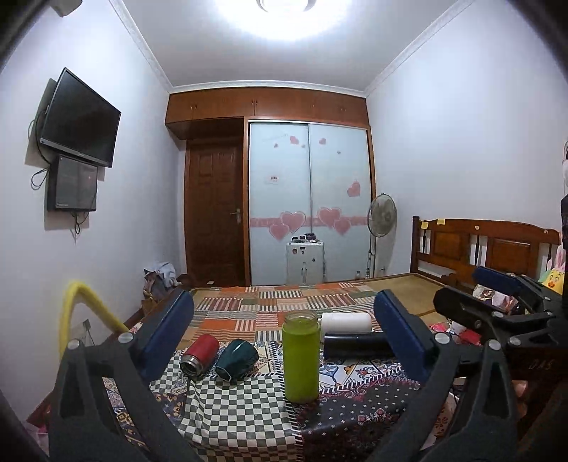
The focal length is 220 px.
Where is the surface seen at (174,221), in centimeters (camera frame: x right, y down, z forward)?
(-149.0, -10.6, 269.5)

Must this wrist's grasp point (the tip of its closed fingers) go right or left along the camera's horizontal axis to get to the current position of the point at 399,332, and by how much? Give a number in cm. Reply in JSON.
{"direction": "right", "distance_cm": 5.5}

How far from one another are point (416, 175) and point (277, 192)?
1.471 meters

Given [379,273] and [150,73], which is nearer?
[150,73]

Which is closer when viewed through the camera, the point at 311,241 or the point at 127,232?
the point at 127,232

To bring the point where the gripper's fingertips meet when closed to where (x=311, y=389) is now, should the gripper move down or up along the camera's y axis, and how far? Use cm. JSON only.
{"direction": "down", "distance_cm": 24.1}

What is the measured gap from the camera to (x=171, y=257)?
8.322 feet

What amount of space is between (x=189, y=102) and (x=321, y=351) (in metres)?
2.797

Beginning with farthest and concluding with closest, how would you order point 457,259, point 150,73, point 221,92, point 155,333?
point 221,92 → point 150,73 → point 457,259 → point 155,333

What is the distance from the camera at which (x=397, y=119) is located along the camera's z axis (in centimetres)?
183.0

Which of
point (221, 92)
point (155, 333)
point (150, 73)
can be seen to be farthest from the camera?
point (221, 92)

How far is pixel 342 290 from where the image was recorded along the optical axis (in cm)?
146.4

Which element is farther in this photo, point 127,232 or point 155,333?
point 127,232

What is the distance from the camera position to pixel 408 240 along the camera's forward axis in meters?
1.867

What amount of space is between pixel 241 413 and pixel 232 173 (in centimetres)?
290.1

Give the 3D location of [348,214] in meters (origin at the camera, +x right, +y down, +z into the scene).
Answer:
(0.747, -0.175, 2.476)

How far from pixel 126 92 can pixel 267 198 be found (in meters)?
1.838

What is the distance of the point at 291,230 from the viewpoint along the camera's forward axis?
2430mm

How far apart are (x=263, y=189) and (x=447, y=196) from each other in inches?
72.19

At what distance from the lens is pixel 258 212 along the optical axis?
7.845 feet

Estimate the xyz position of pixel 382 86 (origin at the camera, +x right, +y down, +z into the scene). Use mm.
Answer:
(1150, -1669, 1960)

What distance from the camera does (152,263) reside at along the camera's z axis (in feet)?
6.421

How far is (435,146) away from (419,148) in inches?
8.41

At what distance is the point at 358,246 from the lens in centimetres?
250.2

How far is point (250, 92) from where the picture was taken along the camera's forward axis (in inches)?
88.27

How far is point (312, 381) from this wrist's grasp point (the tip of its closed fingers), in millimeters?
284

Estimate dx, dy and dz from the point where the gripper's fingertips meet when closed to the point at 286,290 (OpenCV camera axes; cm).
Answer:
(1.9, 40.0, 138.7)
